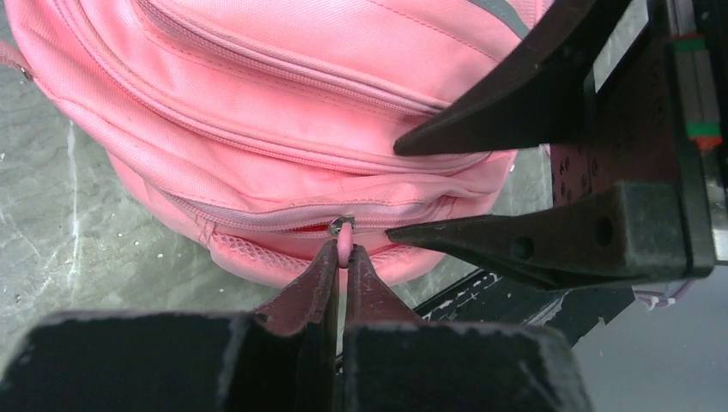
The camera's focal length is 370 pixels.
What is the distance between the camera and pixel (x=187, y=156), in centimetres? About 15.4 cm
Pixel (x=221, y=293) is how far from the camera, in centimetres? About 24.8 cm
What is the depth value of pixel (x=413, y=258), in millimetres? About 202 mm
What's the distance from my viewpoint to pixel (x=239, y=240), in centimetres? About 17.8 cm
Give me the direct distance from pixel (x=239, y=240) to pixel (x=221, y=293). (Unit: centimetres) About 8.9 cm
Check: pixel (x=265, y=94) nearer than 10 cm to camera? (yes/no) No
